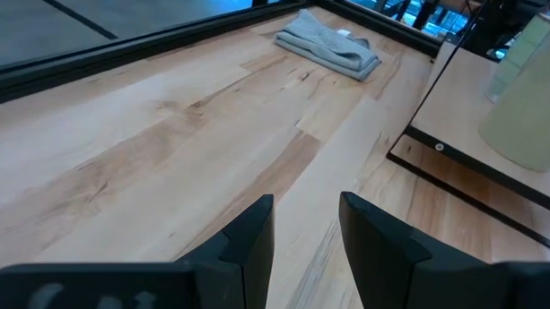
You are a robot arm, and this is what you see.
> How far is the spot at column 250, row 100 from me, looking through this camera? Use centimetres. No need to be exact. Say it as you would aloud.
Thirty-three centimetres
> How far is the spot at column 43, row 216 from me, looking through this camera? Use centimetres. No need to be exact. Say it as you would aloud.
Eighteen centimetres
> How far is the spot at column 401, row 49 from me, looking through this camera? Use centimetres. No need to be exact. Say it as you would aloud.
Sixty-one centimetres
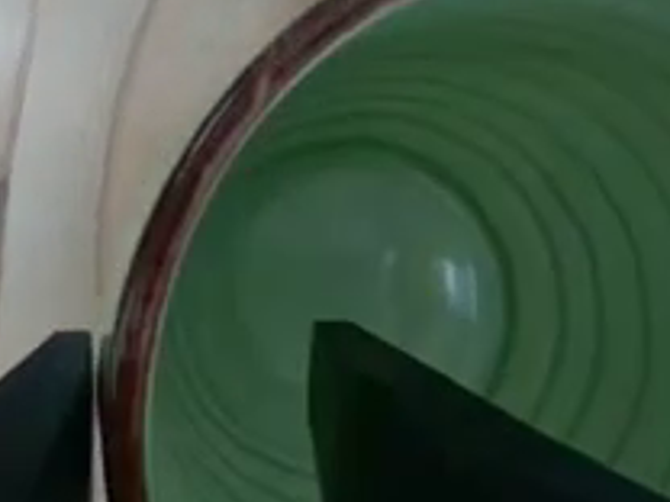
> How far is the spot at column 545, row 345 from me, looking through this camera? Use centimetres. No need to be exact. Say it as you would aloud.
Seventeen centimetres
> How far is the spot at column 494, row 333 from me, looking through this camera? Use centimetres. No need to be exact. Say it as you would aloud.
Eighteen centimetres
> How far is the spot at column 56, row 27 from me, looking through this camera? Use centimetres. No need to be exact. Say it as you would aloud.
Eighteen centimetres
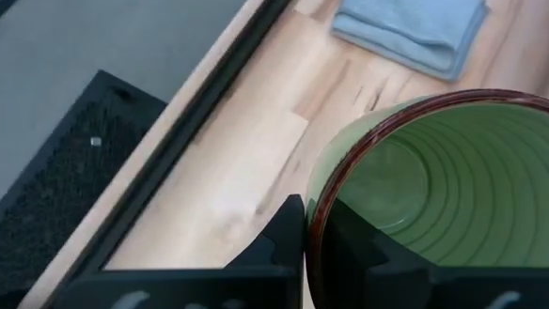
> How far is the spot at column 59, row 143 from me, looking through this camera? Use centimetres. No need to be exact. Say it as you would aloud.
One hundred ten centimetres
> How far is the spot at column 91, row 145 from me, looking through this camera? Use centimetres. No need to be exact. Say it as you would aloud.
One hundred eight centimetres
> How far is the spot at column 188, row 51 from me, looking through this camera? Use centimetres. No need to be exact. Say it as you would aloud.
One hundred thirty-three centimetres
